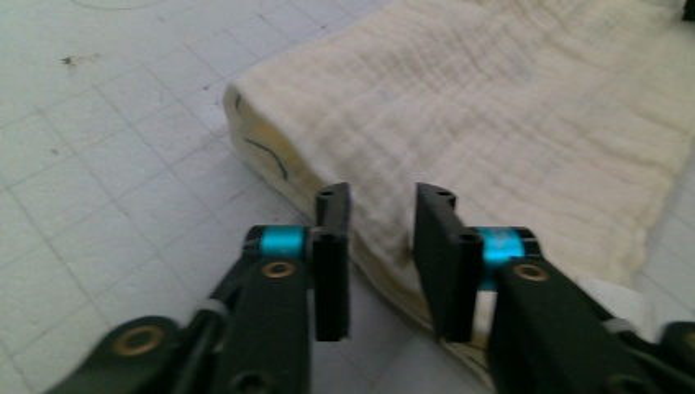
the point at [449, 127] camera distance:
14 cm
the cloth near [507, 105] camera depth:
16 cm
nearer to lens (the point at [595, 220] / the point at [272, 253]):
the point at [272, 253]
less depth (the point at [186, 304] vs the point at [410, 32]):
the point at [186, 304]
Euclidean the point at [595, 220]–the point at [410, 32]:
11 cm
